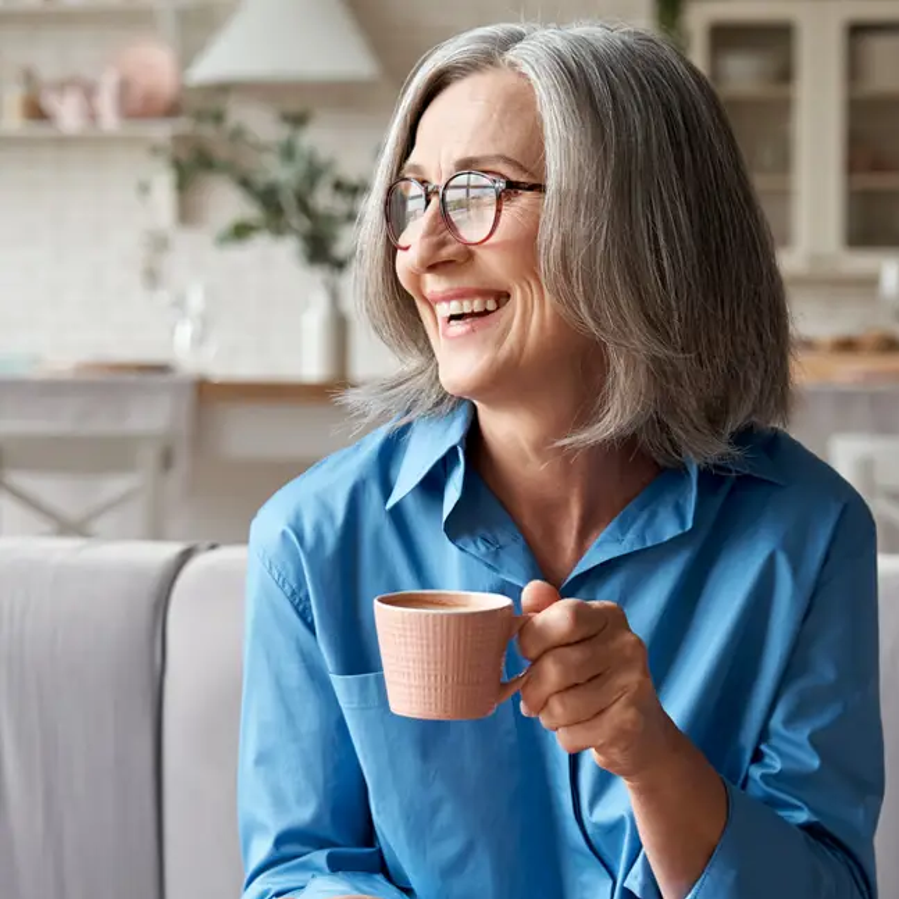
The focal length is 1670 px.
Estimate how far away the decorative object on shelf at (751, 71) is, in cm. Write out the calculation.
Edges: (713, 70), (789, 70)
Actual size: about 29.7 cm
Size in the image = 789 - 713 = 76 px
Distance from the camera = focal length * actual size / size in the image = 1670 * 29.7 / 76 = 652.6 cm
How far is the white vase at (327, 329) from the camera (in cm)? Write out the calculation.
Edges: (324, 276), (324, 383)
Actual size: about 27.0 cm
Size in the image = 383 - 276 = 107 px
Distance from the camera = focal length * actual size / size in the image = 1670 * 27.0 / 107 = 421.4 cm
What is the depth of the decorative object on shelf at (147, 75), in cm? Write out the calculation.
Edges: (147, 40), (147, 118)
Actual size: about 30.7 cm
Size in the image = 118 - 40 = 78 px
Distance from the camera = focal length * actual size / size in the image = 1670 * 30.7 / 78 = 657.3 cm
